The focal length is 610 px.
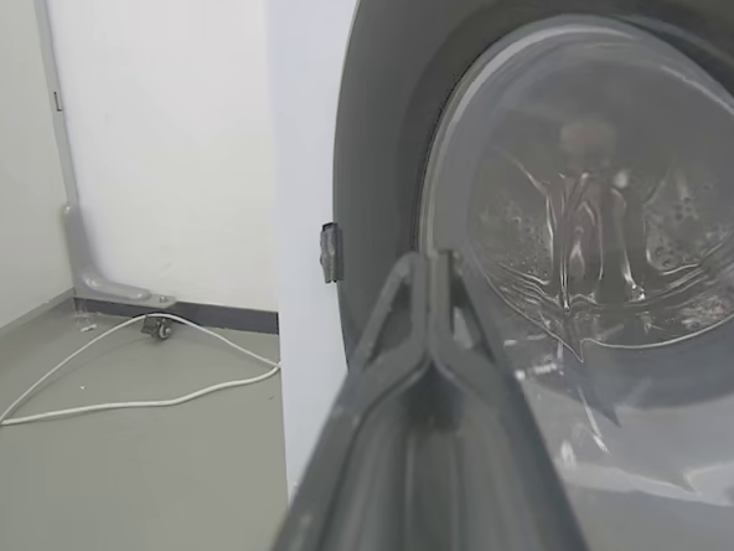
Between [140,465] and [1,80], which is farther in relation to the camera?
[1,80]

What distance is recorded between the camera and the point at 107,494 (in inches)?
35.86

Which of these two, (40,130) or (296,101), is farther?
(40,130)

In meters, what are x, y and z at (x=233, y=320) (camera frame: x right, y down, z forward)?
(-0.275, 0.092, 1.325)

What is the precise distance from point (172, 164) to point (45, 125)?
0.24 metres

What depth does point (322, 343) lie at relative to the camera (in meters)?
0.55

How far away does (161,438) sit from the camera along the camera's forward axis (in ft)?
3.33

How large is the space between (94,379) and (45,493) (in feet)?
0.93

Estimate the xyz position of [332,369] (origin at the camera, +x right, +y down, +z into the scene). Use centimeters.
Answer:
(-2.9, 8.2, 55.5)

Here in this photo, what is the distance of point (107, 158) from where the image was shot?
4.089 ft

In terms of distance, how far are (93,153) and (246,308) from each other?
16.76 inches

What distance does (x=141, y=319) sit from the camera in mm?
1372

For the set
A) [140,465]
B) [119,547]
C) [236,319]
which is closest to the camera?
[119,547]

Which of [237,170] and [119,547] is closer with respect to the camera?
[119,547]

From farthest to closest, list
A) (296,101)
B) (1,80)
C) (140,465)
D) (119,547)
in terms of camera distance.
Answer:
(1,80)
(140,465)
(119,547)
(296,101)

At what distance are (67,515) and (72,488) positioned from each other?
5.4cm

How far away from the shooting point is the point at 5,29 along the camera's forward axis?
108.2cm

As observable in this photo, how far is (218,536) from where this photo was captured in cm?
82.9

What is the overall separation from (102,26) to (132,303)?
545 millimetres

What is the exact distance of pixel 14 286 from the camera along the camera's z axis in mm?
1205

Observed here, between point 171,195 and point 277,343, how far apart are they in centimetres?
35.9

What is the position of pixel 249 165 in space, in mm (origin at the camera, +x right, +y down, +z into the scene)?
(-219, -208, 1170)

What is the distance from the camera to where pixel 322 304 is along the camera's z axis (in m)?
0.54
